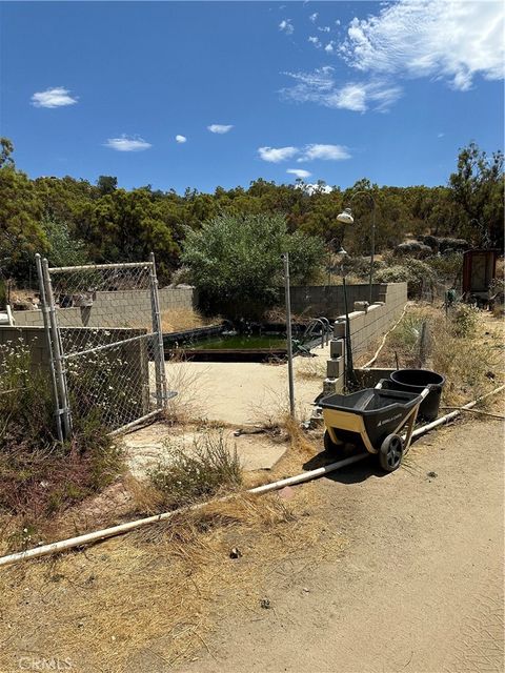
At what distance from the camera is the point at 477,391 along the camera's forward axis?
598cm

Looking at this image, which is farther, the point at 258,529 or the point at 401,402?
the point at 401,402

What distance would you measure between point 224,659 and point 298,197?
113 feet

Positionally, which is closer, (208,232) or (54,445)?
(54,445)

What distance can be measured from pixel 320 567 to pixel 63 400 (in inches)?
94.7

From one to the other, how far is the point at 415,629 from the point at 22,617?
6.33 ft

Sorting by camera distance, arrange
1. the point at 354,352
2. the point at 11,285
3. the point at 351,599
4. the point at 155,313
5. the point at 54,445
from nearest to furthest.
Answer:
the point at 351,599
the point at 54,445
the point at 155,313
the point at 354,352
the point at 11,285

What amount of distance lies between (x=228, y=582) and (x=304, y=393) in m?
4.12

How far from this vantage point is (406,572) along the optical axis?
8.82ft

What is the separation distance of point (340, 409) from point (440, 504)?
1.00 m

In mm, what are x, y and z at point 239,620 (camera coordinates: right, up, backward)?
(-64, -1391, -2336)

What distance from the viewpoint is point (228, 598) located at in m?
2.49

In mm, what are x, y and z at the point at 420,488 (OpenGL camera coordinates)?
(1314, -1191, -3742)

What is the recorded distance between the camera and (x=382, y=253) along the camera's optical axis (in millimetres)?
26391

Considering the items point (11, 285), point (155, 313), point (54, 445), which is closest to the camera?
point (54, 445)

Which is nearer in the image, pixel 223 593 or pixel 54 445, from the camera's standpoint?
pixel 223 593

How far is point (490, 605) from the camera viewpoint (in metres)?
2.41

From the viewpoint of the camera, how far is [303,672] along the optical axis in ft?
6.64

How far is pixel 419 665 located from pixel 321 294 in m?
15.8

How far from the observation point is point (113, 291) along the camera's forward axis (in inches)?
567

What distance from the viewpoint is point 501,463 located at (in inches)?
165

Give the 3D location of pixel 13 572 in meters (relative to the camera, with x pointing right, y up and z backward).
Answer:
(-1.37, -1.35, -2.74)

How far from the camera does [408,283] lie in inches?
784
